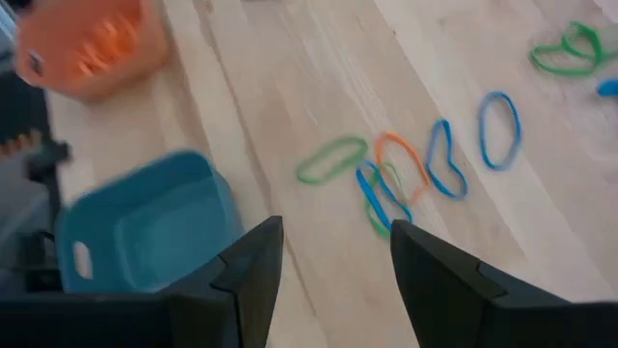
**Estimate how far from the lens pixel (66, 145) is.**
37.1 cm

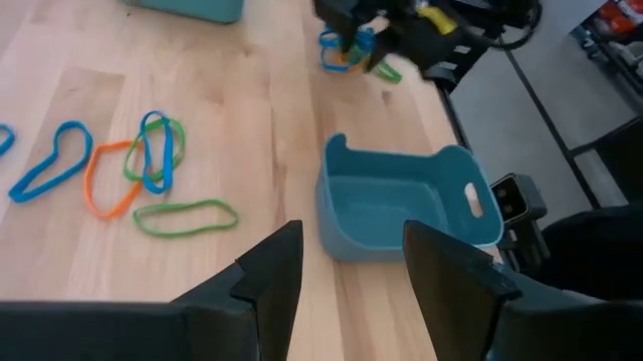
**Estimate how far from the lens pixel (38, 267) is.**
21.2 cm

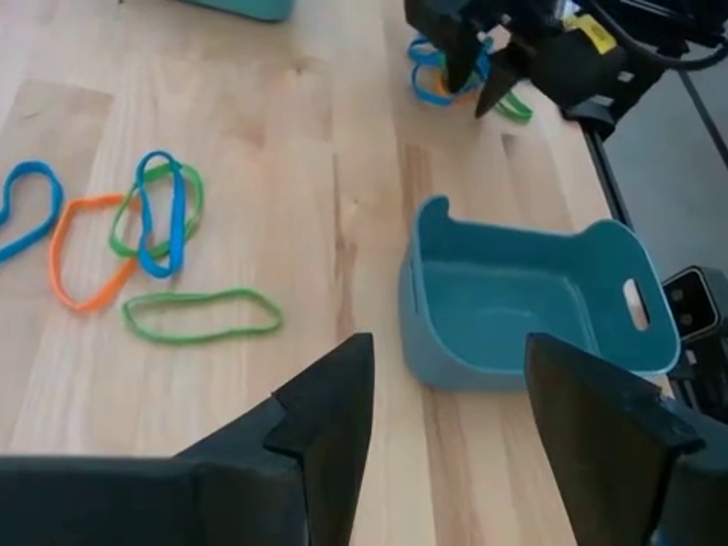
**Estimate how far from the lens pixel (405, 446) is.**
25.5 cm

